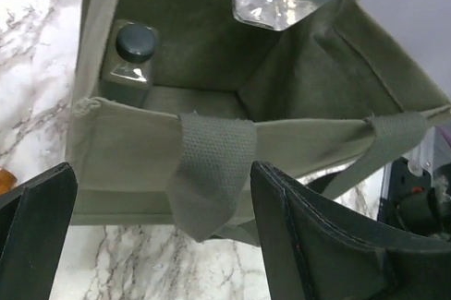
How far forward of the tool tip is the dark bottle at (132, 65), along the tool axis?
about 17.0 centimeters

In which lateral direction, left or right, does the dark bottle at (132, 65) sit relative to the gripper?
left

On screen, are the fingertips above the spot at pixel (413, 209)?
yes

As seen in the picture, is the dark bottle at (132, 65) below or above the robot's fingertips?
above

